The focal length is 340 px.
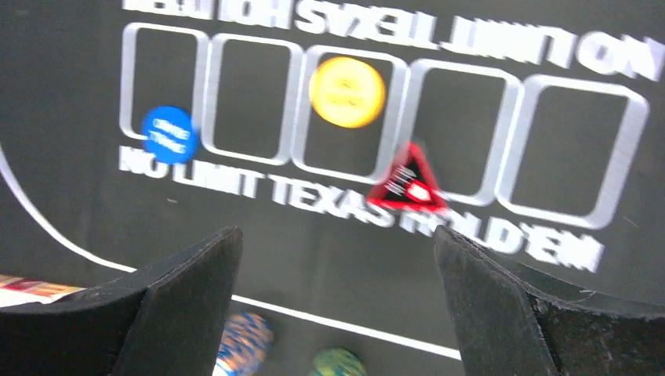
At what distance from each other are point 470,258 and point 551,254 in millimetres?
181

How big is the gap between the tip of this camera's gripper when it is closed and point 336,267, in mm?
136

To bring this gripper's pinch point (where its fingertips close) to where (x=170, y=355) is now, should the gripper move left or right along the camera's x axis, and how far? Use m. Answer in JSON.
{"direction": "left", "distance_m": 0.042}

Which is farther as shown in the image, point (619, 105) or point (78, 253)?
point (78, 253)

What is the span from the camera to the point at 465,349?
112 millimetres

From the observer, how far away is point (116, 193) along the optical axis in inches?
12.10

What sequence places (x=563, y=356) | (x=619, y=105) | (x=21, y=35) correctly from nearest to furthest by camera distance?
(x=563, y=356) < (x=619, y=105) < (x=21, y=35)

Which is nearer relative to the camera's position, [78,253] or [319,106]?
[319,106]

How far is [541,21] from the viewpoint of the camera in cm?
22.4

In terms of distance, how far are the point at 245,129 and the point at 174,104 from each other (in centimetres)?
6.7

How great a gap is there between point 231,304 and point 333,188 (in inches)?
5.62

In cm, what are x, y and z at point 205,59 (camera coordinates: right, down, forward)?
(-10.7, -10.7, 27.1)

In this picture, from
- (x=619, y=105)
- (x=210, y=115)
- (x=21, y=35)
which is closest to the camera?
(x=619, y=105)

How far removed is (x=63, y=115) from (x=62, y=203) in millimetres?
83

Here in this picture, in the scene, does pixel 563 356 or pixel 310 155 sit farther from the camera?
pixel 310 155

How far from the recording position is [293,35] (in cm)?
25.6

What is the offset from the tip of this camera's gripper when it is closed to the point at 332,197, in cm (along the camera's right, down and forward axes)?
(-0.3, -2.2, 12.2)

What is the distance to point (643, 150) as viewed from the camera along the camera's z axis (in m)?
0.226

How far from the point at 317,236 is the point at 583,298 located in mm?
216

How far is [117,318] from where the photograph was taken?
0.067 meters

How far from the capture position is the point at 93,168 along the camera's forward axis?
0.307 metres

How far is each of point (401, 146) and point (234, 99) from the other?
0.137 meters

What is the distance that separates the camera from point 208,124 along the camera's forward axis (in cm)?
28.0

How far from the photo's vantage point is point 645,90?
0.220m

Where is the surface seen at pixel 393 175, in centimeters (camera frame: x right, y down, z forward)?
(4.1, -1.3, 25.5)

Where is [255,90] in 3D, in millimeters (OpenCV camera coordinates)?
(-66, -81, 268)

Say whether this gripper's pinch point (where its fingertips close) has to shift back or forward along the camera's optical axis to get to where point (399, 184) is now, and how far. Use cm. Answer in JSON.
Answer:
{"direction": "forward", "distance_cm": 10.5}
